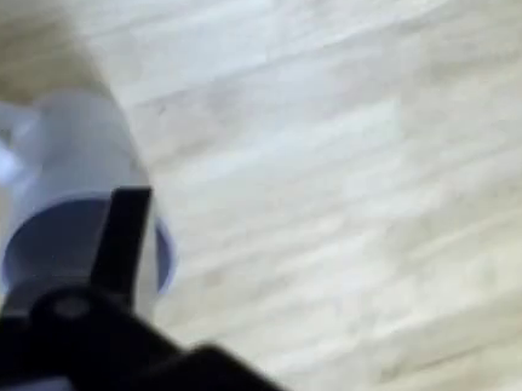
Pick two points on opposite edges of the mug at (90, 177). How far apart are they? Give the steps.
Real span: about 6.6 cm
Edge pixels: (8, 198), (140, 165)
Span in the image = sqrt((140 - 8)^2 + (198 - 165)^2) = 136 px
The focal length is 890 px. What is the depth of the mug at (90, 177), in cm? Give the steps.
Depth = focal length * real span / span in the image = 890 * 6.6 / 136 = 43.2 cm
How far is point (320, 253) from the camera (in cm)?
61.2
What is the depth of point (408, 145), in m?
0.582
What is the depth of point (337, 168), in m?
0.580
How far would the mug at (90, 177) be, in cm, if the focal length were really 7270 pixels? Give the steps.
Depth = focal length * real span / span in the image = 7270 * 6.6 / 136 = 352.8 cm
